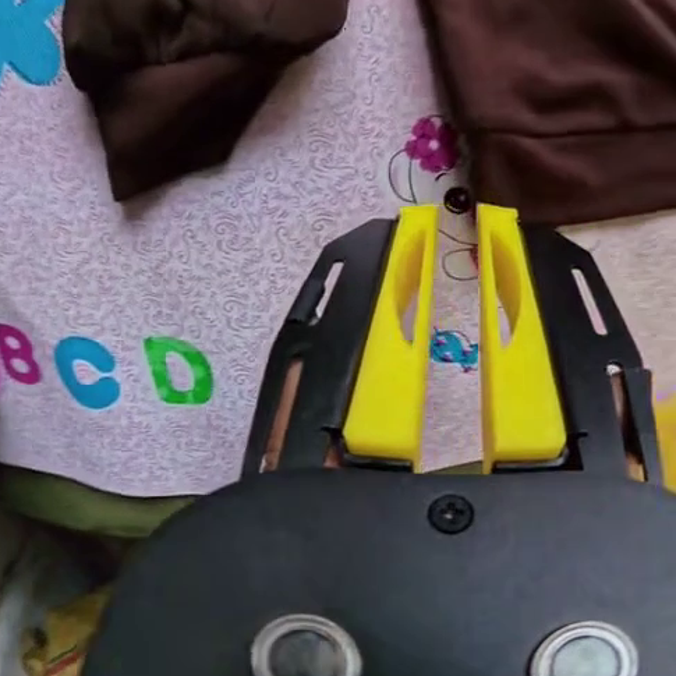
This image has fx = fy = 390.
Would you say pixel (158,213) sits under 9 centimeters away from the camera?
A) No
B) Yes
A)
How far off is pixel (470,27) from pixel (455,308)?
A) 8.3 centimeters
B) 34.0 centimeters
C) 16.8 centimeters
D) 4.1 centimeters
C)
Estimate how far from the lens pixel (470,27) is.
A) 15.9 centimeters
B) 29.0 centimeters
A)
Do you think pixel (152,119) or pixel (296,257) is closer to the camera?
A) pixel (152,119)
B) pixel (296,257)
A)
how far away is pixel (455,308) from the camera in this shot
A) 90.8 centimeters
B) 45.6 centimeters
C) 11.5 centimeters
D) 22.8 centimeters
D)
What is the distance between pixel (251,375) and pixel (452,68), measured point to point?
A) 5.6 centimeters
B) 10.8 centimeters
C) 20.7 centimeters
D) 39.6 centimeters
C)
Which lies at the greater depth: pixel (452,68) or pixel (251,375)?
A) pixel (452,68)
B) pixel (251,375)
B)
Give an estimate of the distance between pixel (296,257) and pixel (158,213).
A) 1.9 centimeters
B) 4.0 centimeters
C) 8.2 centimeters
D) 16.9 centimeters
C)
